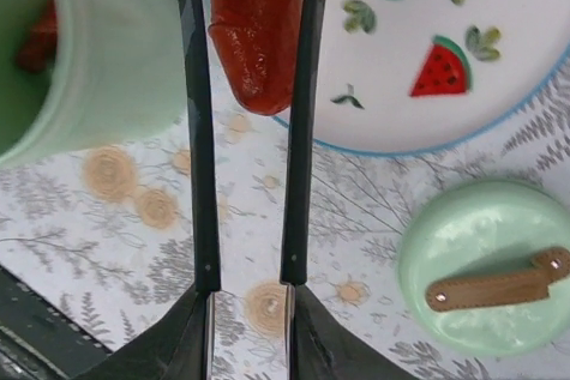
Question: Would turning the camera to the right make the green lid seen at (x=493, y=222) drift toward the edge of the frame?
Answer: no

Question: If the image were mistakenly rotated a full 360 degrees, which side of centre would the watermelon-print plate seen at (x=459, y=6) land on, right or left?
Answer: right

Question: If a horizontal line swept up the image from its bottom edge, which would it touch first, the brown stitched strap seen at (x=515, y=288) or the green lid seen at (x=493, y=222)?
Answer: the brown stitched strap

